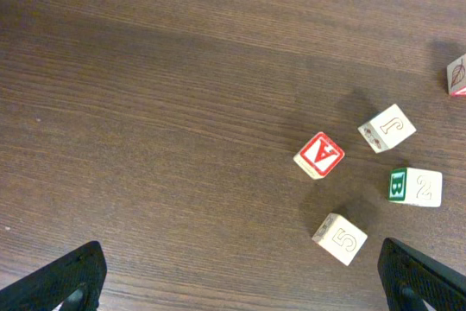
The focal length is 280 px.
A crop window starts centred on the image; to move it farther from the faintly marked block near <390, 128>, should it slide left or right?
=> Left.
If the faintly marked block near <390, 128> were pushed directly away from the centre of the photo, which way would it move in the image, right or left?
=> Right.
